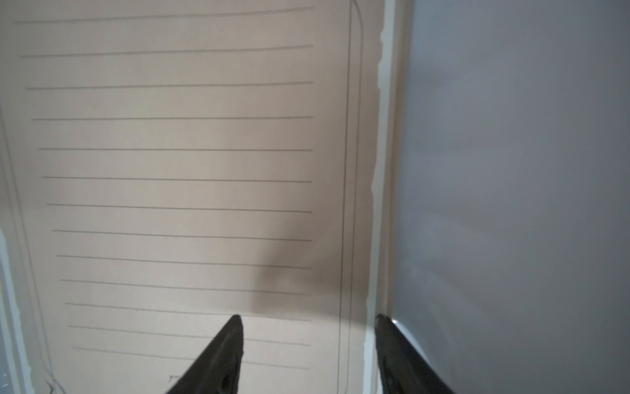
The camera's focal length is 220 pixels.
**Question:** distance from camera to the paper at (171, 136)? Measure in cm. Return JSON.
**Answer:** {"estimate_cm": 9.2}

**Question:** need distance the paper at (171, 136) to pixel (72, 40)
Measure in cm. Return JSON.
**Answer:** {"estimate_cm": 5.2}

**Question:** depth from camera for pixel (310, 198)
Measure in cm. Return JSON.
**Answer:** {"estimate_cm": 9.1}

**Question:** Distance of pixel (123, 73) from the lens? Measure in cm. Return JSON.
**Answer:** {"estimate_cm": 9.0}

